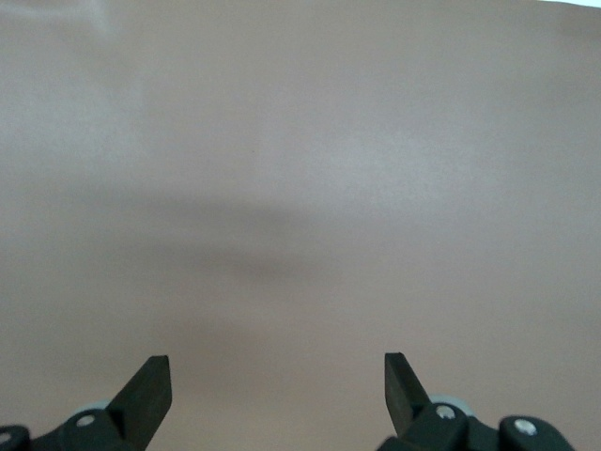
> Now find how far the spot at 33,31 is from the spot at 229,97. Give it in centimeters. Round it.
Approx. 35 centimeters
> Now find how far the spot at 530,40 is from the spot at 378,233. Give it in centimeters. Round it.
Approx. 37 centimeters
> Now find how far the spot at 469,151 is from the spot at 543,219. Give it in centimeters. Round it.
Approx. 16 centimeters
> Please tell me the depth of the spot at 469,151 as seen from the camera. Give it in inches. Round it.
Approx. 22 inches
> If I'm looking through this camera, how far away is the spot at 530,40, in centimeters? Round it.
Approx. 55 centimeters
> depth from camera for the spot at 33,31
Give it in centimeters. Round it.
Approx. 60 centimeters
